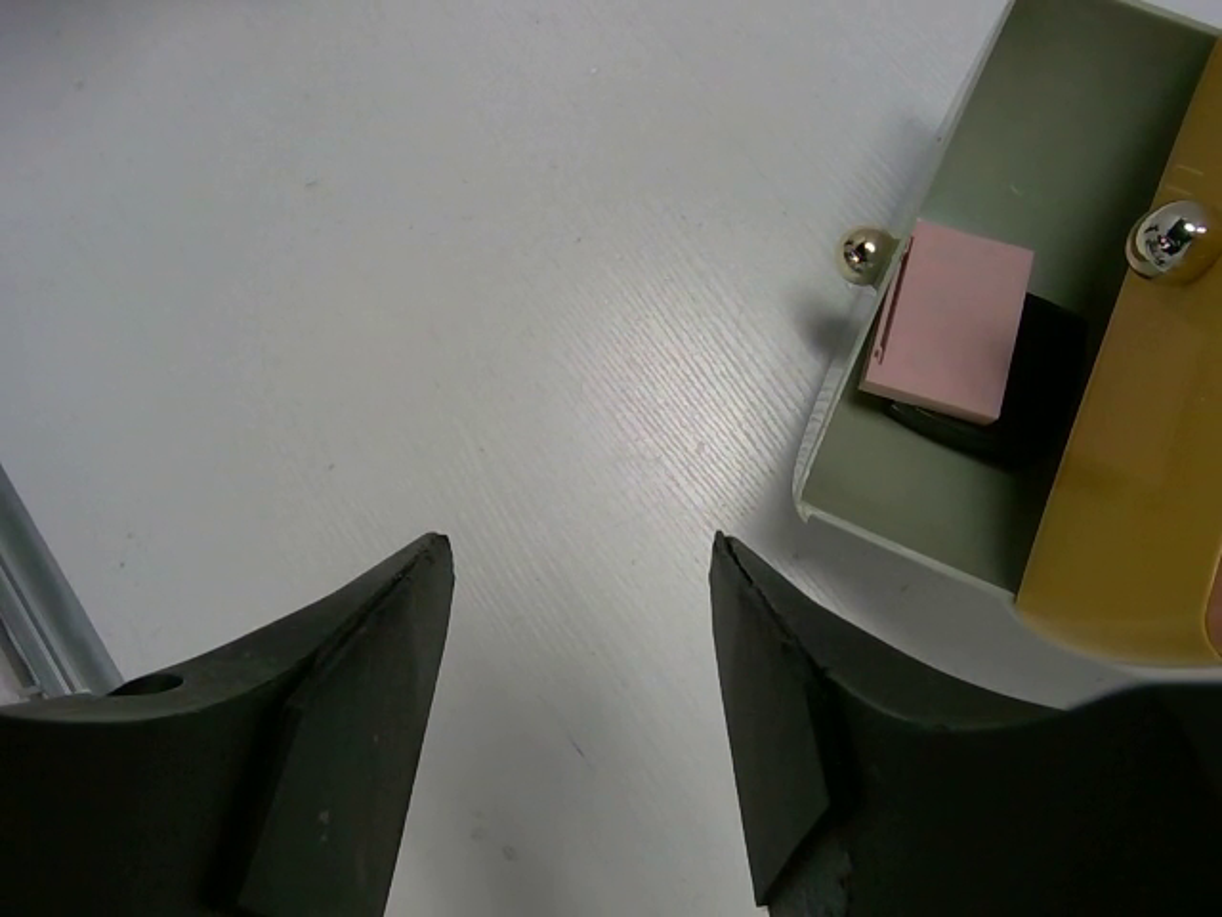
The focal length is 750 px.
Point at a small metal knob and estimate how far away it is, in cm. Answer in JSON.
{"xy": [1173, 247], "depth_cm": 20.1}
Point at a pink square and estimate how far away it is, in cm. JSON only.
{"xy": [951, 304], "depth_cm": 29.0}
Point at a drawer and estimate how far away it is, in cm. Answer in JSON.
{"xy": [1058, 138], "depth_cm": 28.3}
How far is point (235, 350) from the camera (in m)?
0.36
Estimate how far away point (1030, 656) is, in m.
0.32
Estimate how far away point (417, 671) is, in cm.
12.4
